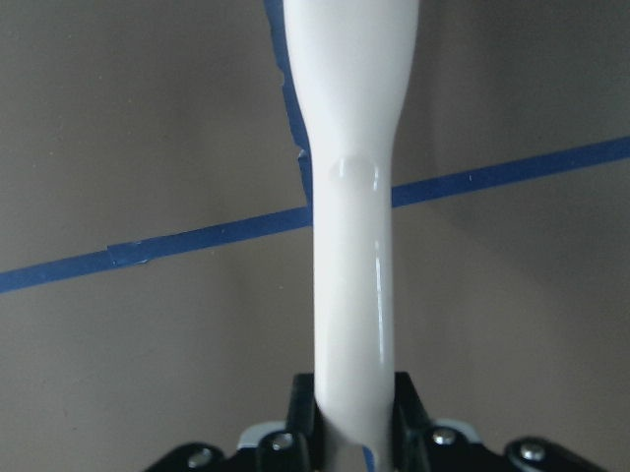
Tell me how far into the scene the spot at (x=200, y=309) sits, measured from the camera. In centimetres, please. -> Estimated at 22.3 centimetres.
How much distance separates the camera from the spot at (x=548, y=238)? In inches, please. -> Maybe 8.5 inches.
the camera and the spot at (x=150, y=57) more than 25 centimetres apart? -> no
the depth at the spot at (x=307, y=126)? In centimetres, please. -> Somewhere near 13.7 centimetres.
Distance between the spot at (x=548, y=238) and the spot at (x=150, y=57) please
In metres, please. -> About 0.198 metres, straight-line.
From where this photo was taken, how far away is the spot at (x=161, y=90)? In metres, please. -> Somewhere near 0.196 metres.
